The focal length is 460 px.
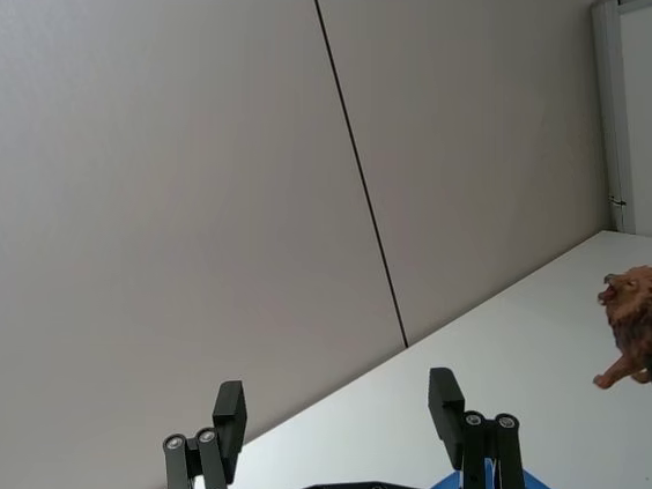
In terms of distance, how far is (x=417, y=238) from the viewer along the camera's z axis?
60.1cm

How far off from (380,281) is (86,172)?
1.170 ft

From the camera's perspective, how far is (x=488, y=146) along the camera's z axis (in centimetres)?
63.1

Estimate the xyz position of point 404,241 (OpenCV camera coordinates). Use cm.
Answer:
(10.0, -0.5, 59.1)

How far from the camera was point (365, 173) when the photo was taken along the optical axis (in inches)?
21.59

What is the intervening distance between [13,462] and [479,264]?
0.59 m

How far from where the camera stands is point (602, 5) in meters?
0.65

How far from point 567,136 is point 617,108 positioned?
8.0 centimetres

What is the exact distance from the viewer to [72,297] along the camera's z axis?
1.382ft

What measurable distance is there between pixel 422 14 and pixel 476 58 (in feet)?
0.33

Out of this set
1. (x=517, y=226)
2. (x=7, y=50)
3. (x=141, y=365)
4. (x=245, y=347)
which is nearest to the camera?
(x=7, y=50)

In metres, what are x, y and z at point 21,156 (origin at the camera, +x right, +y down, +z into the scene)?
(-0.264, -0.076, 0.384)

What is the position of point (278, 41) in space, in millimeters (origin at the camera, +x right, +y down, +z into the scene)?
(-51, -214, 472)

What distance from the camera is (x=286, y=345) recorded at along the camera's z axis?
1.760ft

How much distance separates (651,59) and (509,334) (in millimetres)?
427

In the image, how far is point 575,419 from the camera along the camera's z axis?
432mm

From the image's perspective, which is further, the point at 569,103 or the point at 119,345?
the point at 569,103

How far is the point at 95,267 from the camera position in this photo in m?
0.43

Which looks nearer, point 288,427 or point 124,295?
point 124,295

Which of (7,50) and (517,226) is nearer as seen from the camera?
(7,50)

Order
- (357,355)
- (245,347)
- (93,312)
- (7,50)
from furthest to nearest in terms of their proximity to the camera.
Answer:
(357,355), (245,347), (93,312), (7,50)

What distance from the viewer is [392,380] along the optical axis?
55.3cm

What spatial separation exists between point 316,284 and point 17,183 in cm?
31.7
